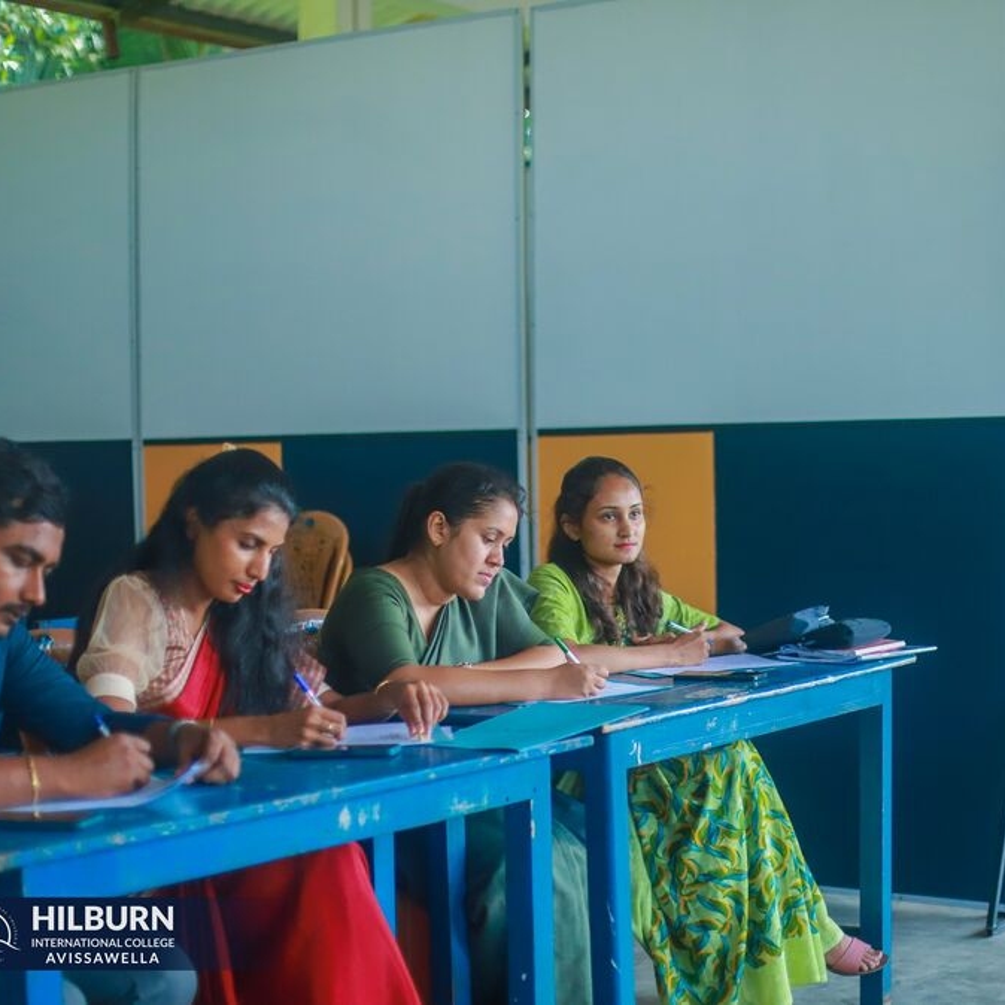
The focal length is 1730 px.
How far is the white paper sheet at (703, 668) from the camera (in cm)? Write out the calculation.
Opposite edges: (639, 675), (780, 659)
Actual size ~ 28.1 cm
Size in pixels = sqrt((780 - 639)**2 + (675 - 659)**2) = 142 px
Distance = focal length * actual size / size in pixels = 1730 * 28.1 / 142 = 342.3 cm
